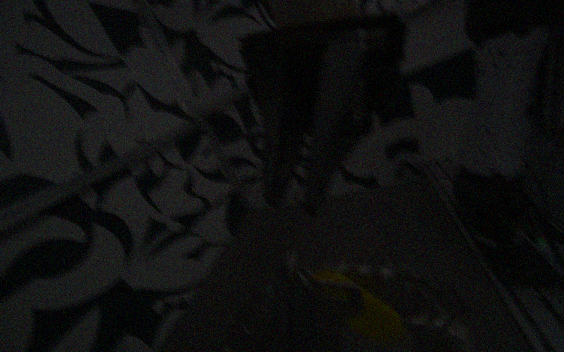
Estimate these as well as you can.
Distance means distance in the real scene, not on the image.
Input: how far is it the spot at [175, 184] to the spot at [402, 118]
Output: I get 0.773 m.
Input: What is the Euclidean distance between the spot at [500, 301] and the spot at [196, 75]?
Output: Best guess: 0.969 m.
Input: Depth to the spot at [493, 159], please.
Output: Its depth is about 0.305 m.
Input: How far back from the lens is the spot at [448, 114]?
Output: 0.589 m.
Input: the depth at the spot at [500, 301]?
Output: Somewhere near 0.307 m.
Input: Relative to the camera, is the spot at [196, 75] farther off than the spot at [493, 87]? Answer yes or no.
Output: Yes
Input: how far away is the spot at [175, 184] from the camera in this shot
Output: I'd estimate 0.671 m.
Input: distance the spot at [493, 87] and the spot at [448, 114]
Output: About 0.352 m, straight-line.
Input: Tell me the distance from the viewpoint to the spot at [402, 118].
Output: Approximately 0.625 m.
